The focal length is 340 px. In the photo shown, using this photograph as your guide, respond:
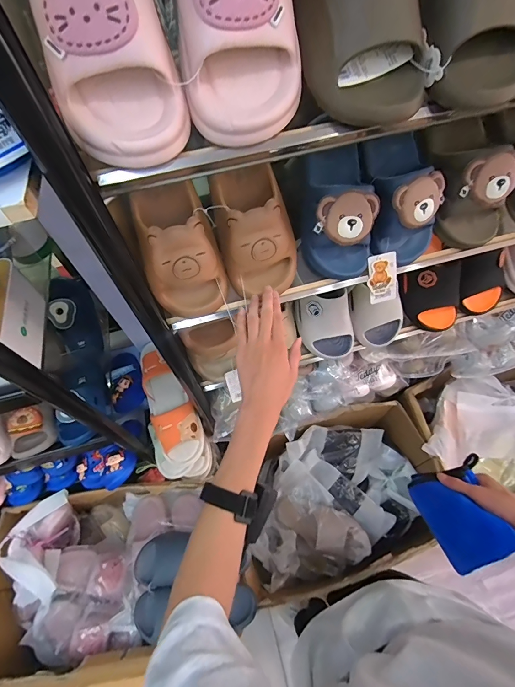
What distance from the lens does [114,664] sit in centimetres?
76.2

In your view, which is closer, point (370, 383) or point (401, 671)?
point (401, 671)

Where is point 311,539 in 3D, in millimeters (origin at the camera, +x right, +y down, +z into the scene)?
(162, 591, 1034)

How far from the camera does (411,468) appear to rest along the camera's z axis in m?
1.101

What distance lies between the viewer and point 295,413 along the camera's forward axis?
0.927 m

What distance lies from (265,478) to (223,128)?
116.3 centimetres

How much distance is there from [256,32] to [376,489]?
1.211 metres

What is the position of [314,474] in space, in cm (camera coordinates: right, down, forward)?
(17.8, 40.7, 106.7)

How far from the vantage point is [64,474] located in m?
0.906

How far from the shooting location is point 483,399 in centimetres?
101.1

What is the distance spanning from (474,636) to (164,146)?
57.6 cm

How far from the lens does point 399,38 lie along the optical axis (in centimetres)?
31.2

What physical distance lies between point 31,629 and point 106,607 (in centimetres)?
24.7

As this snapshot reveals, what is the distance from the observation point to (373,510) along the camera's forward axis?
104.7 centimetres

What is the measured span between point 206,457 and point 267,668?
2.912 ft

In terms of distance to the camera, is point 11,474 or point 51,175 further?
point 11,474

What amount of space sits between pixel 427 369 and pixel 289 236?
701 millimetres

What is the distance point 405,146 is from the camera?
1.794 ft

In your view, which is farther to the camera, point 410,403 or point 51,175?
point 410,403

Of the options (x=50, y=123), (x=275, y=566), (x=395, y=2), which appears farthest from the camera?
(x=275, y=566)

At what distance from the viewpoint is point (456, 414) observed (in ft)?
3.327

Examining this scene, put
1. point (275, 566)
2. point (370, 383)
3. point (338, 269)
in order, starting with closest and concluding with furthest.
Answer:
1. point (338, 269)
2. point (370, 383)
3. point (275, 566)

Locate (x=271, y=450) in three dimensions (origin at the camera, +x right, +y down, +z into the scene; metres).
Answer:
(0.054, 0.399, 1.283)
